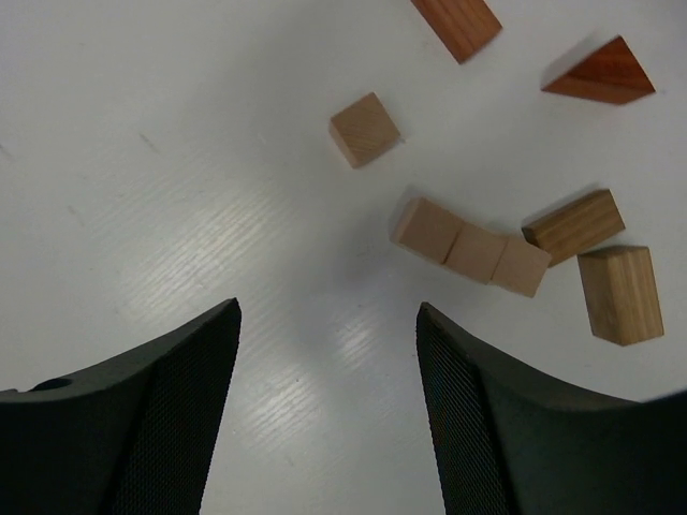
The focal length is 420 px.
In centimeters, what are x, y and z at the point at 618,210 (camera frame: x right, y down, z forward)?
(19.1, -3.4, 28.7)

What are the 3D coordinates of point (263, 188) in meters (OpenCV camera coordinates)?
(-0.050, -0.046, 0.268)

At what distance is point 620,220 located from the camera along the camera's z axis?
0.898 ft

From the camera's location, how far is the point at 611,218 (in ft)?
0.895

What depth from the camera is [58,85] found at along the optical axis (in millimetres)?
254

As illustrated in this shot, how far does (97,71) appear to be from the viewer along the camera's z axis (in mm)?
255

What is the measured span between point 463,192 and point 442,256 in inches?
2.18

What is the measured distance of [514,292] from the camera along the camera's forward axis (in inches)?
10.26

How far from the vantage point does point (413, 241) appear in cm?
24.9

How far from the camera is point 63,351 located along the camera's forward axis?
10.48 inches

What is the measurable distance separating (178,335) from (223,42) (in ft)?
0.718

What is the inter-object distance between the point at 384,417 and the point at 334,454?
0.042m

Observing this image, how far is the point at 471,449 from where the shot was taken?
0.280 feet

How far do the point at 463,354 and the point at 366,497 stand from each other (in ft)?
0.787

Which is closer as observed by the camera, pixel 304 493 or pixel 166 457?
pixel 166 457

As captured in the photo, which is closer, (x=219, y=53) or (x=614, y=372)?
(x=219, y=53)

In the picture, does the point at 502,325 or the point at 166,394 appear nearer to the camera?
the point at 166,394
